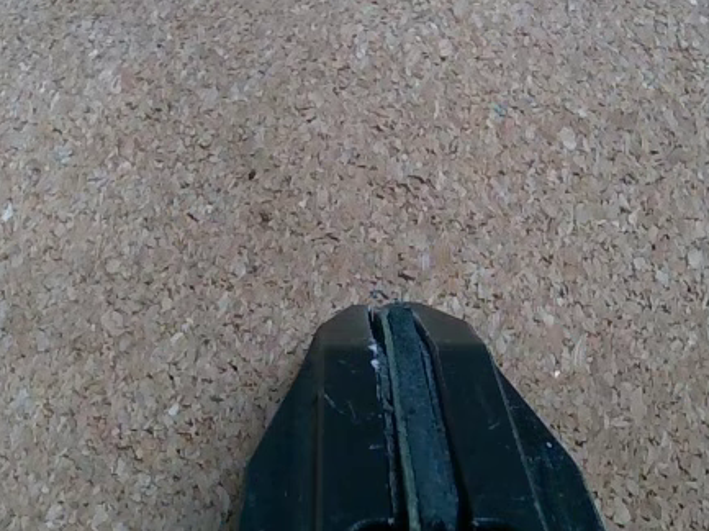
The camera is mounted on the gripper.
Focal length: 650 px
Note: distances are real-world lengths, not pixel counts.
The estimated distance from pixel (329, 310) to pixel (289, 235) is 1.6 cm.
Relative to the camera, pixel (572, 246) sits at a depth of 11.1 cm.
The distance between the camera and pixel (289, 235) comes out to 11.4 cm.
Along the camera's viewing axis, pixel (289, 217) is 11.5 cm out.
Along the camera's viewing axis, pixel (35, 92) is 13.0 cm out.
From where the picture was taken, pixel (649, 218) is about 11.3 cm away.
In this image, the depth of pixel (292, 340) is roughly 10.6 cm.
